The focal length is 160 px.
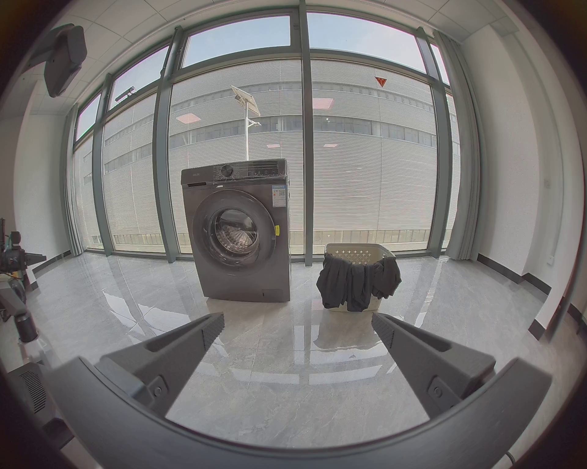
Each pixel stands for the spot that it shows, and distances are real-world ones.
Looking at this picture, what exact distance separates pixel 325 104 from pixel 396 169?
91.4 centimetres

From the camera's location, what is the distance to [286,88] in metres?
1.126

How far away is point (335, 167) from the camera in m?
1.337

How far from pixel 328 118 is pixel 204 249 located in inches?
56.36

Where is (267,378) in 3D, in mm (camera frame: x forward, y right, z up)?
(490, -105, -574)

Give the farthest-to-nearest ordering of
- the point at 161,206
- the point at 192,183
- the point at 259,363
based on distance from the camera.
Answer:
the point at 161,206 → the point at 192,183 → the point at 259,363

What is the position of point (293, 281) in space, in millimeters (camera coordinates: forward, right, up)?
(1201, -5, -367)

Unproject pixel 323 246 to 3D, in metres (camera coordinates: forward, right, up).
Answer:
(1.551, 0.296, -0.115)

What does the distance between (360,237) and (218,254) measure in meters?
1.294

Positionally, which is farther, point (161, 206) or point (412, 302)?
point (161, 206)

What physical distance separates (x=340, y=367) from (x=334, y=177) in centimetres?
137.3

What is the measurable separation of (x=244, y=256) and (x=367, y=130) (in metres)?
1.492

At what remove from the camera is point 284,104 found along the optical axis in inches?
46.15

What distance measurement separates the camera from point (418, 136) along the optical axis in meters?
1.212

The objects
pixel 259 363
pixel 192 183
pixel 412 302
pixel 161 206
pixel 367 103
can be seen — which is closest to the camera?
pixel 259 363

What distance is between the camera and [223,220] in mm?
851

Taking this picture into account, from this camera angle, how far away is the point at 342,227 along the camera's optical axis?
1496 mm

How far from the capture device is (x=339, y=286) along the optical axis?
2.403ft

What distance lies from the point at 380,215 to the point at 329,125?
989mm

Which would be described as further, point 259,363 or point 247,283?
point 247,283

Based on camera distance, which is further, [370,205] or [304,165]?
[370,205]

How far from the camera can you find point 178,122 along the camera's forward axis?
1194mm

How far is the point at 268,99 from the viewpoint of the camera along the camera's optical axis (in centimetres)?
115.7
